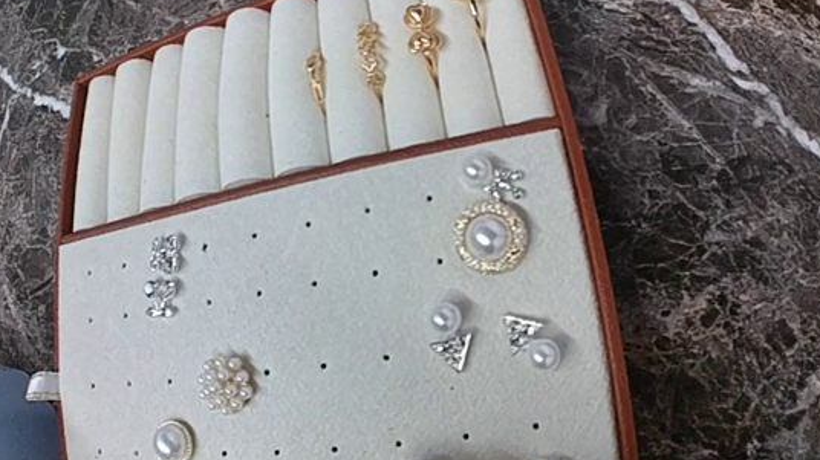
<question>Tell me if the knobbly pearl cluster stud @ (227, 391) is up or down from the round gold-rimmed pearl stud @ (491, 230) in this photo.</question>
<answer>down</answer>
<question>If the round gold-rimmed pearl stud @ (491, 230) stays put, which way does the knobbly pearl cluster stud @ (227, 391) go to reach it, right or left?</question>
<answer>right</answer>
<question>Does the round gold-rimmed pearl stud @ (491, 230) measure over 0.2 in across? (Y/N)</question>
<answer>Y</answer>
